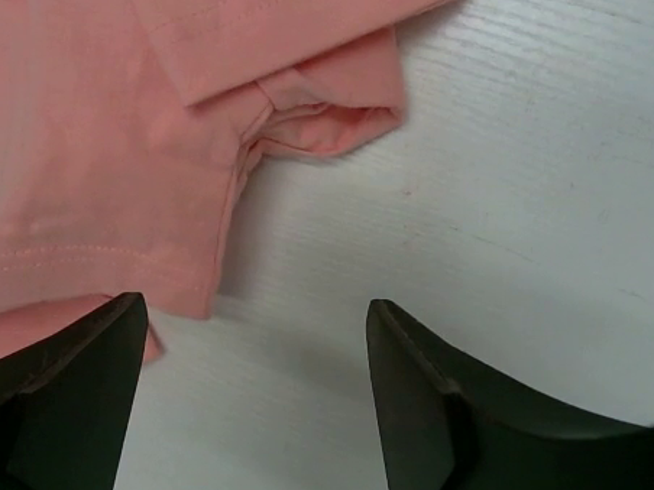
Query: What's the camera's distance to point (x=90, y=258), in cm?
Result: 21.4
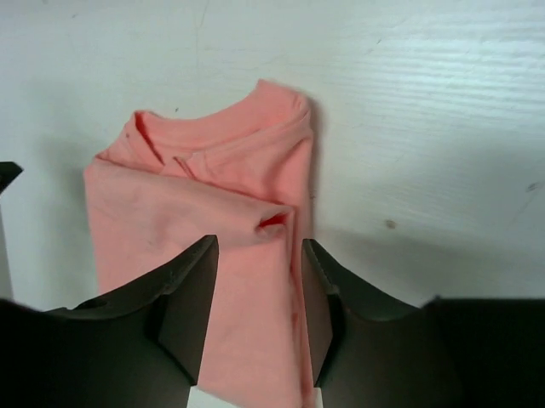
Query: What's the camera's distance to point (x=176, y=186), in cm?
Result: 27.7
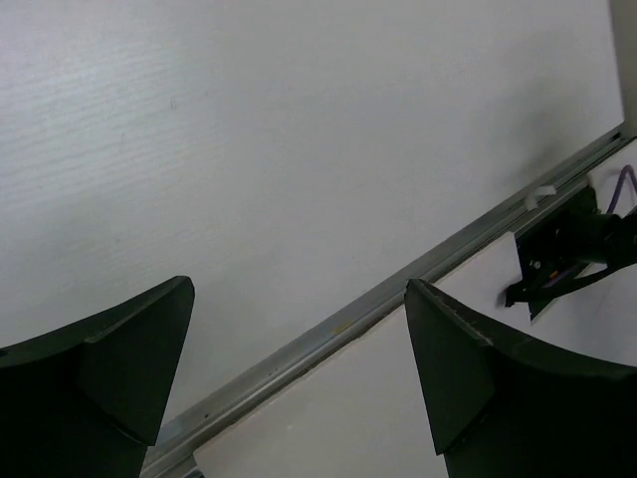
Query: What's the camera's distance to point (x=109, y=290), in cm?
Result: 25.7
